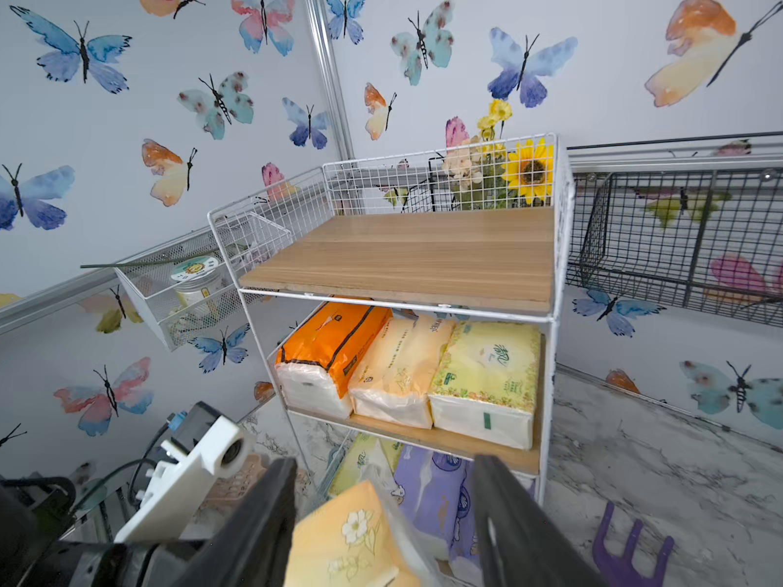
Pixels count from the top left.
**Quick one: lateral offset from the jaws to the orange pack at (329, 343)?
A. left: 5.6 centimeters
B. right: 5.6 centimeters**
A

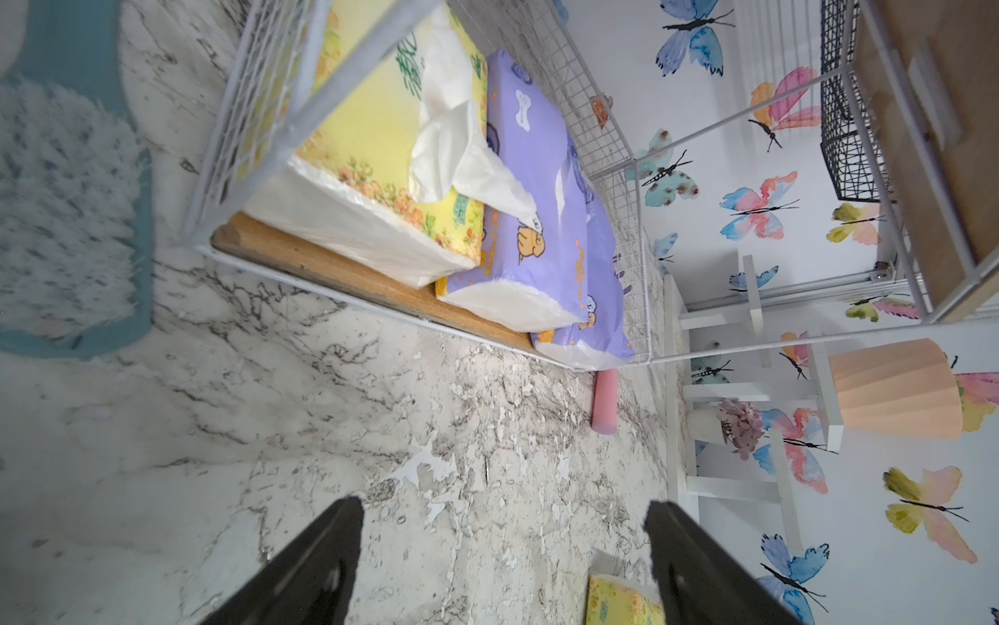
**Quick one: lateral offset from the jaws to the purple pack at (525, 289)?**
right: 1.1 centimeters

